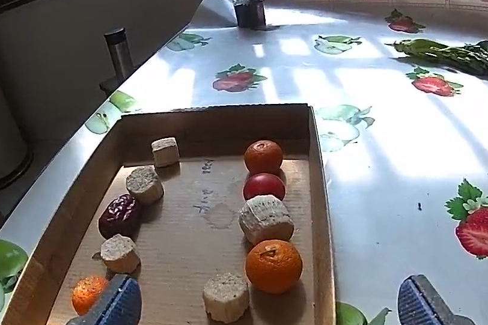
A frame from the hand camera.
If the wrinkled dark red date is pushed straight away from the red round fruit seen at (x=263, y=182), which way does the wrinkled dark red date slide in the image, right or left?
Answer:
Left.
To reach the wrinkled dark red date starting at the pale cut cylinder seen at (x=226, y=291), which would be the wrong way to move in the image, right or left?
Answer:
Right.
